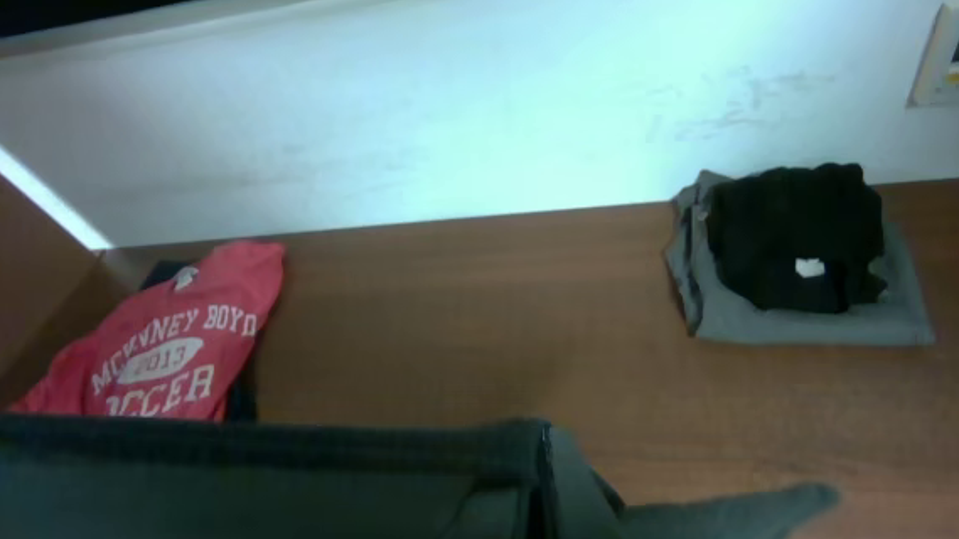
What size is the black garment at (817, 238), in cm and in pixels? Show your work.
Actual size ≈ 19.9 cm
Edge pixels: (710, 247), (881, 234)
Apparent size = √((881 - 710)² + (247 - 234)²) = 171 px
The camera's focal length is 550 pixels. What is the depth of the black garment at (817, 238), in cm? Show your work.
Distance = focal length × actual size / apparent size = 550 × 19.9 / 171 = 64.0 cm
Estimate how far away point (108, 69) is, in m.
0.763
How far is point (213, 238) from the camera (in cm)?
102.1
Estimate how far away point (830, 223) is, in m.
0.660
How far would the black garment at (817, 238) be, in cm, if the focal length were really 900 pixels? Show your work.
Distance = focal length × actual size / apparent size = 900 × 19.9 / 171 = 104.7 cm
